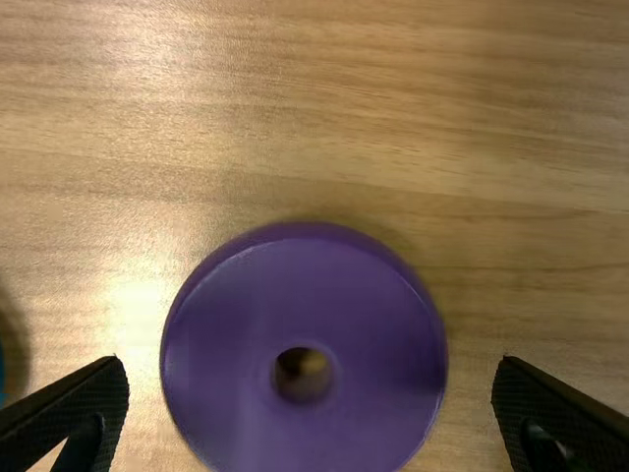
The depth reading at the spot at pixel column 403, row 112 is 10.6 cm.
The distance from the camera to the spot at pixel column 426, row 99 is 10.5 cm.
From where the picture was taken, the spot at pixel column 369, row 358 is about 9.4 cm away.
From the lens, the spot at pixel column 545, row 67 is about 10.3 cm away.
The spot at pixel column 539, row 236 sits 10.9 cm from the camera.
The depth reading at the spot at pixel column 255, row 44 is 10.4 cm.
